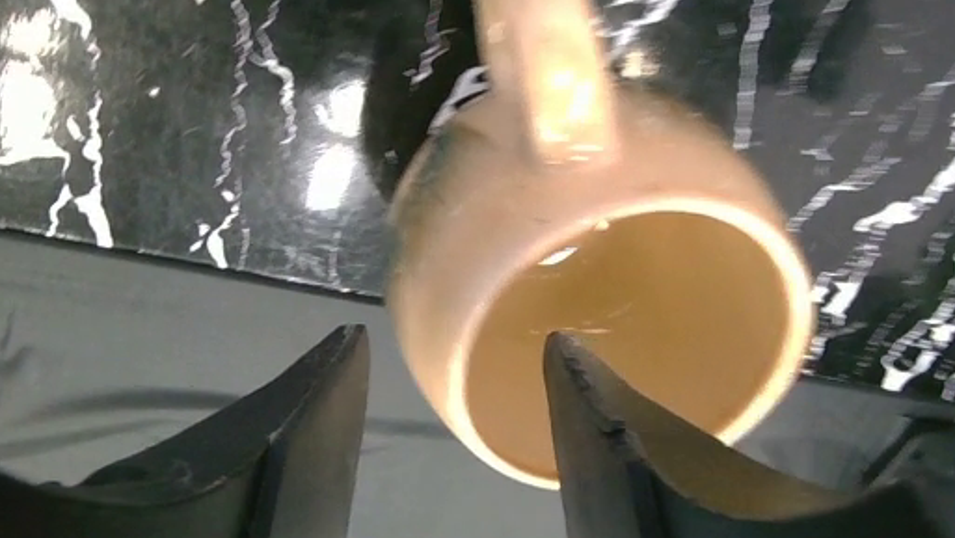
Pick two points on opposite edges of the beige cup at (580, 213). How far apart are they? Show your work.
Actual span ≈ 8.7 cm
Edges: (407, 360), (696, 116)
Span in the image = √((696 - 407)² + (360 - 116)²) = 378 px
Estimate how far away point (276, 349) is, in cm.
24.8
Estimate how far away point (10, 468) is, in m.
0.25
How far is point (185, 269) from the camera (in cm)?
22.6
